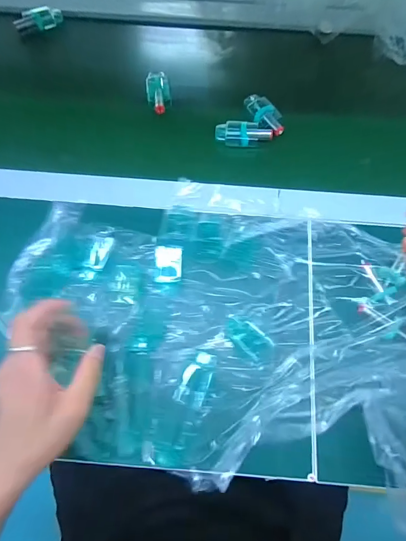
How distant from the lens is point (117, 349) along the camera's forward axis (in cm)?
36.1

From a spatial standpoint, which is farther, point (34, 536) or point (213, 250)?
point (34, 536)

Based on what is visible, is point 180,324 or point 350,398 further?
point 180,324

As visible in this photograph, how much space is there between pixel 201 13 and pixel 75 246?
0.502 meters

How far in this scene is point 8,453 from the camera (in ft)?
0.877

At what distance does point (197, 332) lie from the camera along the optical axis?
379 millimetres

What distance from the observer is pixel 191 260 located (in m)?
0.400

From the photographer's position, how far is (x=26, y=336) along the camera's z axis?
0.890 ft

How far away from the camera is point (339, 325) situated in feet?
1.153

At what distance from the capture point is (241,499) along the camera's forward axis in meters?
0.390

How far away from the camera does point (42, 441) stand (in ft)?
0.898

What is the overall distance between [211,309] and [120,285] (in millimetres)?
108

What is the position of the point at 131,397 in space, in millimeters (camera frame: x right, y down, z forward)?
(-76, 135, 356)

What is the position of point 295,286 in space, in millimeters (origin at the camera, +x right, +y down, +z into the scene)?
(106, 18, 382)

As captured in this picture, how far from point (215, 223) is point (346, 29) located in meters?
0.391

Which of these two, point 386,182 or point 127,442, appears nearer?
point 127,442

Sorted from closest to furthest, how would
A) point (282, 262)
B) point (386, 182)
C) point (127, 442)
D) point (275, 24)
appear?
point (127, 442), point (282, 262), point (275, 24), point (386, 182)

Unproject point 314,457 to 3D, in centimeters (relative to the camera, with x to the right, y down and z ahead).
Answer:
(11.7, 19.7, 35.5)

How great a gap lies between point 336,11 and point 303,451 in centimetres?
61.4

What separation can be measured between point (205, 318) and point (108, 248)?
14.5 cm

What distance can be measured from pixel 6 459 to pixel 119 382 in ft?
0.380

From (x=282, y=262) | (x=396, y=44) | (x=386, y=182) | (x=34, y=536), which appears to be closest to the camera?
(x=282, y=262)

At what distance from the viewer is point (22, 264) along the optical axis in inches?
15.59
